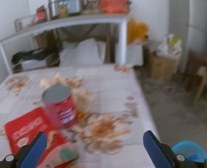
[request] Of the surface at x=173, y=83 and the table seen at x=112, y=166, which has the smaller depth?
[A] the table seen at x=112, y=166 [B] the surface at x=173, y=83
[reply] [A]
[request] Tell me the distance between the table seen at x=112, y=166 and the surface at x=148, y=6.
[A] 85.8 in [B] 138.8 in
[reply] [A]
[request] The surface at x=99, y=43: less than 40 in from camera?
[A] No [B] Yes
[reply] [A]
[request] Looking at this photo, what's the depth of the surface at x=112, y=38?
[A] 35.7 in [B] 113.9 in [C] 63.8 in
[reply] [C]
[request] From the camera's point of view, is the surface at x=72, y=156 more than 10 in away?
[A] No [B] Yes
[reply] [A]
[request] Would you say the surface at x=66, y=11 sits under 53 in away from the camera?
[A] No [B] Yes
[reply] [B]
